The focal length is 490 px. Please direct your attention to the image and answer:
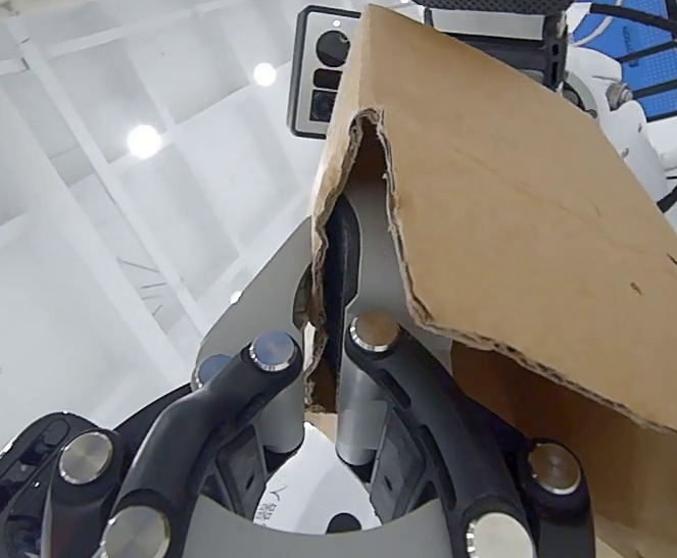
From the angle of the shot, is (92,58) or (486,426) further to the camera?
(92,58)

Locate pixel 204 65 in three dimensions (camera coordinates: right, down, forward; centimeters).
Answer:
(-115.7, -173.8, 385.6)

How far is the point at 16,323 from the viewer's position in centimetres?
288.5

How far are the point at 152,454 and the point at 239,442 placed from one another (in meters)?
0.015

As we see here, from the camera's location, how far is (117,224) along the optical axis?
3.311 m

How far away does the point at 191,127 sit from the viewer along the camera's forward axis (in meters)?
3.737

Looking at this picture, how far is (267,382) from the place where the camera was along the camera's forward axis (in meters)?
0.088

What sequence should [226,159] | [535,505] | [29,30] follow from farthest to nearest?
1. [226,159]
2. [29,30]
3. [535,505]

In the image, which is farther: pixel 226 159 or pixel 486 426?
pixel 226 159

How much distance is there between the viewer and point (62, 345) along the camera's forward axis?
3.070m

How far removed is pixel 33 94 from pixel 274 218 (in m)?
2.064

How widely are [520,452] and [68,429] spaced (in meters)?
0.547

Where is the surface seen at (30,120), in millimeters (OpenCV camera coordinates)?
(-1920, -953, 2881)

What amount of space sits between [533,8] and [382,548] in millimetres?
147

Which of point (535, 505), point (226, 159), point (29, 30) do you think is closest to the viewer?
point (535, 505)

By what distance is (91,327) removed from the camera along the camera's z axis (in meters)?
3.194

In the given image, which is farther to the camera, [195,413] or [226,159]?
[226,159]

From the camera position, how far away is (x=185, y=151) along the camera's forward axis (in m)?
3.692

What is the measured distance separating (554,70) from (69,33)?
12.450 ft

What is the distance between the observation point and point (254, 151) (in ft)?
13.797

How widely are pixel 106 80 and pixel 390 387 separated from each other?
383.5cm

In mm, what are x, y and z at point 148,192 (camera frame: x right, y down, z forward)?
(-1404, -608, 3477)

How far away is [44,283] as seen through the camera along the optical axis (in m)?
2.982
